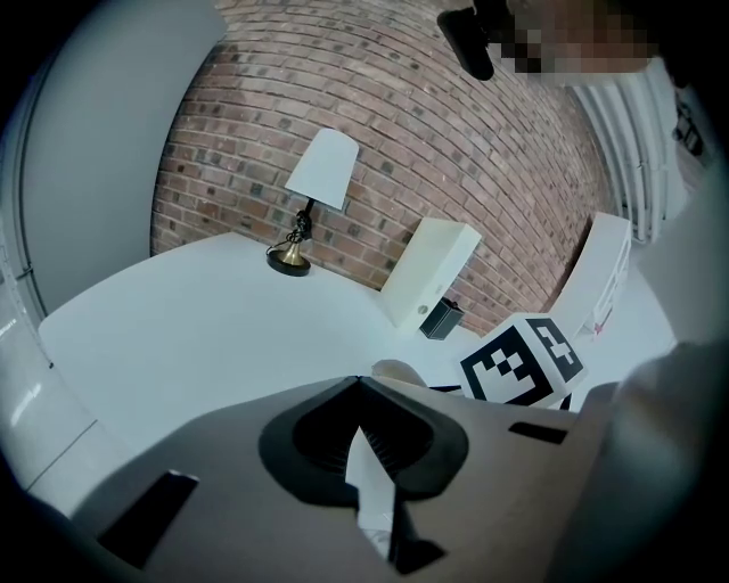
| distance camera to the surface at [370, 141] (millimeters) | 454 |
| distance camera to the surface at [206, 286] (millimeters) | 263 |
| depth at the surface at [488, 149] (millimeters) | 470 |
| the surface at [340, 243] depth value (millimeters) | 596 |
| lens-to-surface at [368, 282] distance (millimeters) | 676 |
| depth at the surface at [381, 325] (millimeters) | 456 |
